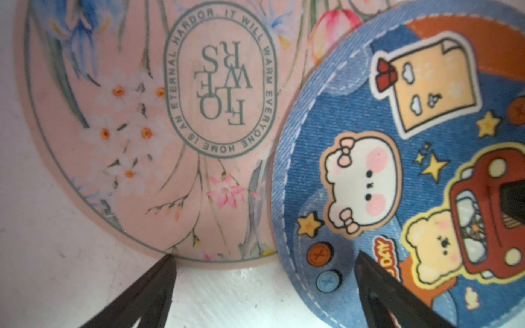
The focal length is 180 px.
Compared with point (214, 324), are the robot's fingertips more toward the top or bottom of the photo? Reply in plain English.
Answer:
The robot's fingertips are nearer the top of the photo than point (214, 324).
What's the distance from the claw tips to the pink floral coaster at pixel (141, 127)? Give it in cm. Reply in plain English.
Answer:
8.8 cm in a straight line.
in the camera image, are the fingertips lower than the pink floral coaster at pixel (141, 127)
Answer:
Yes.
